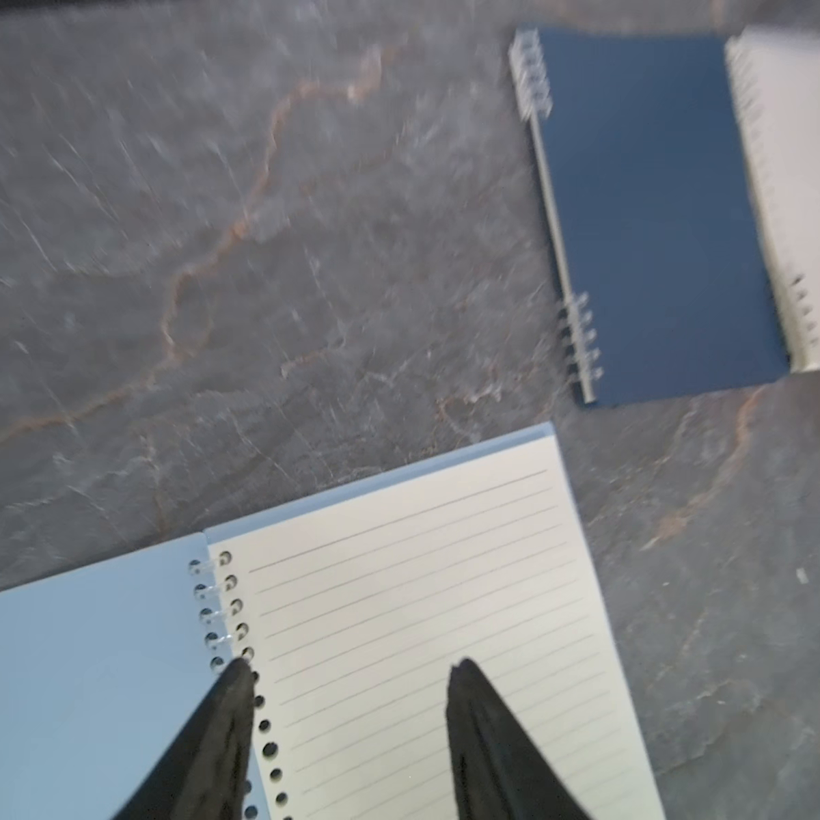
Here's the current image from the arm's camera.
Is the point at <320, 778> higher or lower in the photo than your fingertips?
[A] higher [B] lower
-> [B]
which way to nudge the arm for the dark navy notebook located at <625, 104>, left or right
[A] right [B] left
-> [A]
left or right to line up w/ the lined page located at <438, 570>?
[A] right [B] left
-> [A]
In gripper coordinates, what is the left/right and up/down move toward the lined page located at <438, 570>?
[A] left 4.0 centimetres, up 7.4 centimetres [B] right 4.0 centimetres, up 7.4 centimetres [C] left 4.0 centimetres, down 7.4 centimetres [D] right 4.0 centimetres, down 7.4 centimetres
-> [D]
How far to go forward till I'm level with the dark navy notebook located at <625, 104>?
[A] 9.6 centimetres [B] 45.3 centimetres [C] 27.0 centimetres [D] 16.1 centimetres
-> [C]
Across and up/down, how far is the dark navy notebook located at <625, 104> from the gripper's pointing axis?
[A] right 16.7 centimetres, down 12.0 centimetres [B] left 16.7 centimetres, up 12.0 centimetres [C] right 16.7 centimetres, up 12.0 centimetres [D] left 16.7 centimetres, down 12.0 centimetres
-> [C]
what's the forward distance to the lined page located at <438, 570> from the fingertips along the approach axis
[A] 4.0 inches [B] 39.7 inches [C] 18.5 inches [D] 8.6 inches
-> [A]
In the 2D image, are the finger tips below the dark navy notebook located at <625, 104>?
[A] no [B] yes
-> [B]
